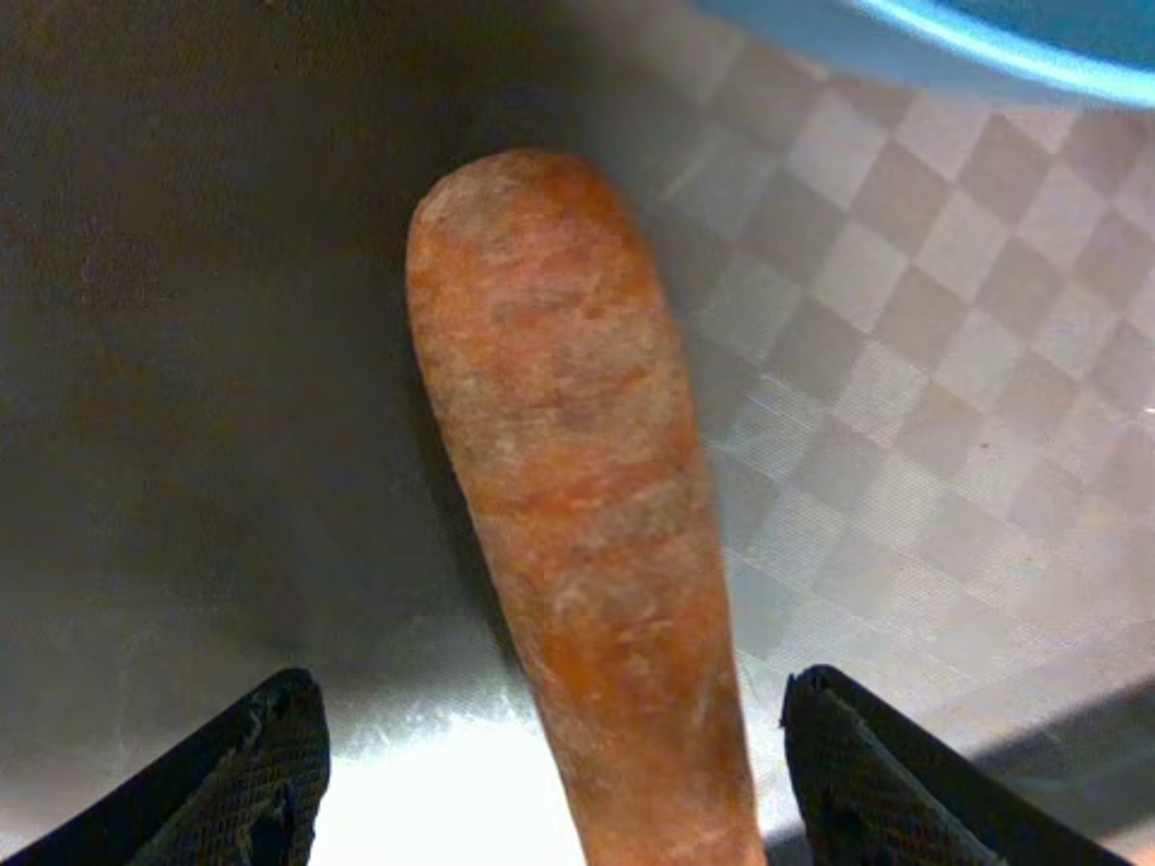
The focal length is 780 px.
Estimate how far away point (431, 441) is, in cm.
10.0
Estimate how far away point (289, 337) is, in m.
0.095
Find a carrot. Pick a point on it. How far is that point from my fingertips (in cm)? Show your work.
Where the fingertips would meet: pixel (541, 711), depth ~ 9.5 cm
Carrot: pixel (540, 323), depth ~ 7.4 cm
Forward = object depth - fingertip depth = 7.4 - 9.5 = -2.1 cm
Right of the fingertips ~ 0.0 cm
Down from the fingertips ~ -4.4 cm
Distance = sqrt(forward**2 + right**2 + down**2) = sqrt((-2.1)**2 + 0.0**2 + (-4.4)**2) = 4.9 cm
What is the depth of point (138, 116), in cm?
8.7
